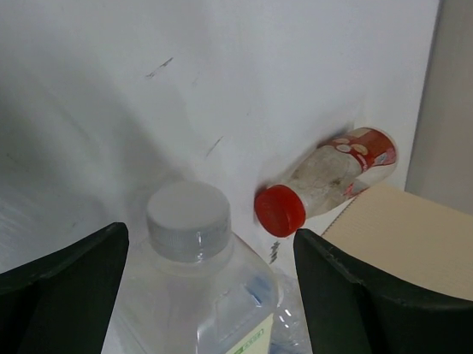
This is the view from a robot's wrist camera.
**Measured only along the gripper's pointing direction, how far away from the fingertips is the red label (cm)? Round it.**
14 centimeters forward.

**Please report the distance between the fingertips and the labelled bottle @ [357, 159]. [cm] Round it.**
19 centimeters in a straight line.

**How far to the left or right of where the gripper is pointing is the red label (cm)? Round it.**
I'd say 14 centimeters right.

